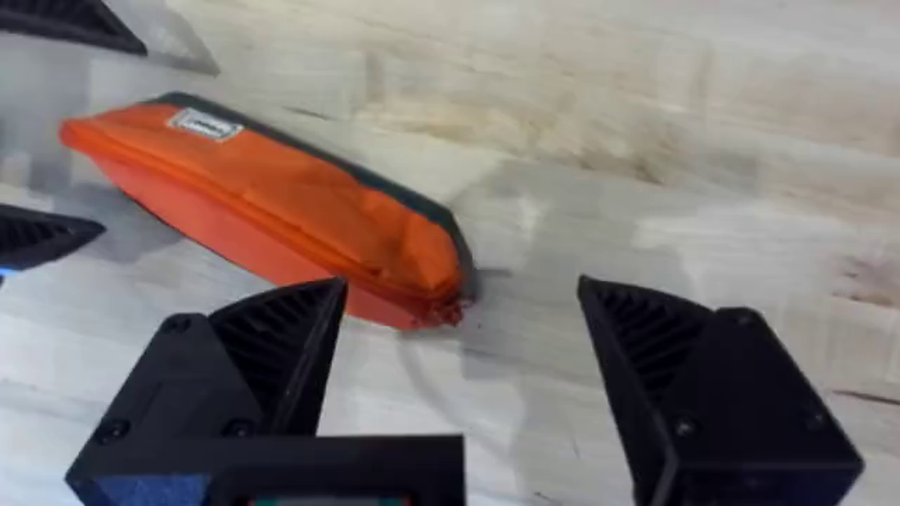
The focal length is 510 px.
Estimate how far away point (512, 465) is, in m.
0.346
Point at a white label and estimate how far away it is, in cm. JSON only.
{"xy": [191, 120], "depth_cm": 30.2}
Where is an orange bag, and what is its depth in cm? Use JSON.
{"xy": [286, 208], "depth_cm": 26.4}
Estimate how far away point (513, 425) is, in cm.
34.4
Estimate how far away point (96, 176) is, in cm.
35.4
